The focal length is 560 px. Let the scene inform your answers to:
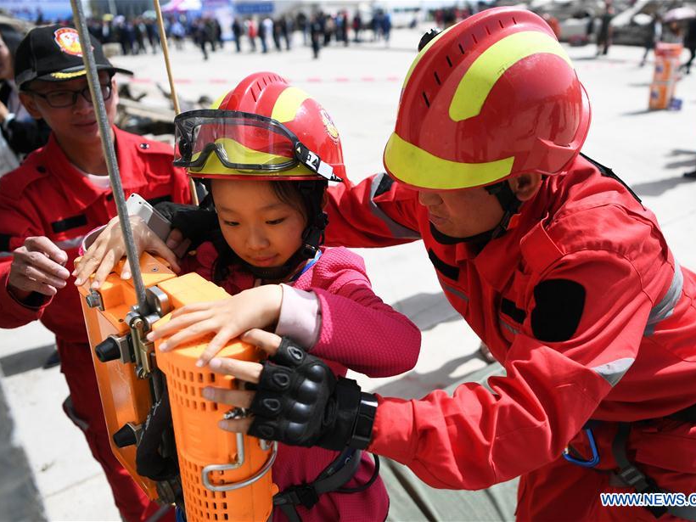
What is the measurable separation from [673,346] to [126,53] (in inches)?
1305

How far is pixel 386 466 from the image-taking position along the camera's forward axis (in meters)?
2.92

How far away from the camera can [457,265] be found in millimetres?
1830

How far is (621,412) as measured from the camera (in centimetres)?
174

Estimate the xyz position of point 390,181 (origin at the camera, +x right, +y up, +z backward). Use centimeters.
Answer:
(16, 31, -214)

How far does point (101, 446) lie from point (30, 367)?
208 cm

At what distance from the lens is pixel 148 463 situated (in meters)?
1.21

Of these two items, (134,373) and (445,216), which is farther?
(445,216)

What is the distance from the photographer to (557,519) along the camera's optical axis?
2.02m

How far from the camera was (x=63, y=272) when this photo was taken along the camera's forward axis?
166cm

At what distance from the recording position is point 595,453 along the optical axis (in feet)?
6.13

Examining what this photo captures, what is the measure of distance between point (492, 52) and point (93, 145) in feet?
5.98

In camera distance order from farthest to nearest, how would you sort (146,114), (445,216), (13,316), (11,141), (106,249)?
(146,114), (11,141), (13,316), (445,216), (106,249)

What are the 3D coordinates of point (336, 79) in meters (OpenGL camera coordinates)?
(-0.35, 5.56, -17.10)

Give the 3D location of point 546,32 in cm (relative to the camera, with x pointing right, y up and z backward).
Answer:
(53, 61, -148)

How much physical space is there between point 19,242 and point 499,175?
180cm

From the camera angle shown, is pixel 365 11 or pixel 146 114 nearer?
pixel 146 114

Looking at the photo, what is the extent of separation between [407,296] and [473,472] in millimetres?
3743

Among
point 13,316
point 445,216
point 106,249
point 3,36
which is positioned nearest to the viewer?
point 106,249

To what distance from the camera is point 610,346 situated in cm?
125

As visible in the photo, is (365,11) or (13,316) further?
(365,11)

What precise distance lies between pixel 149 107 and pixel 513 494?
7075 mm

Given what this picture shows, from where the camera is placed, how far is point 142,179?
245 cm
